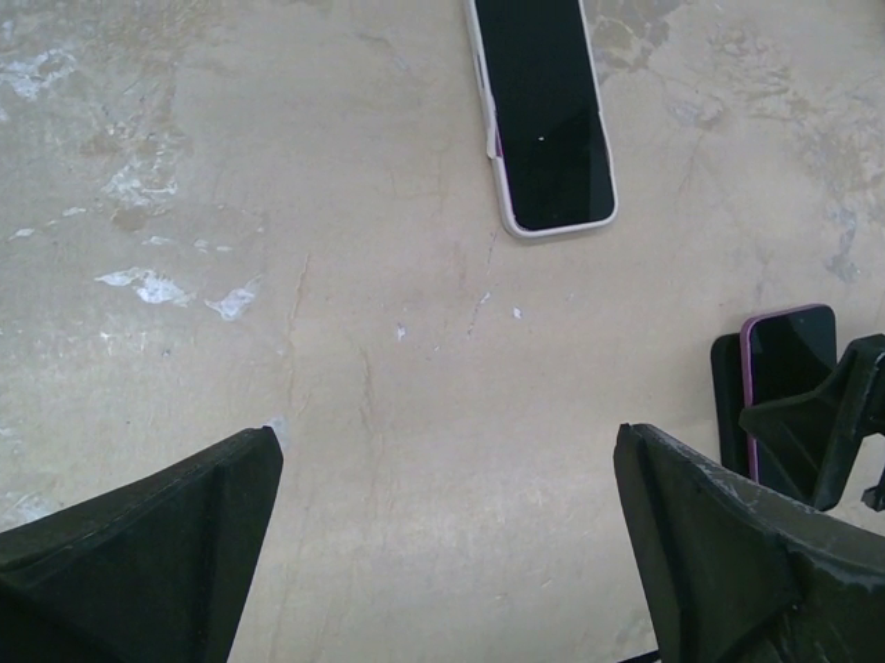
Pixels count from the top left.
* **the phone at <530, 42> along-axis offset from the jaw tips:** 278 mm
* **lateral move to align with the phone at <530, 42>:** 37 mm right
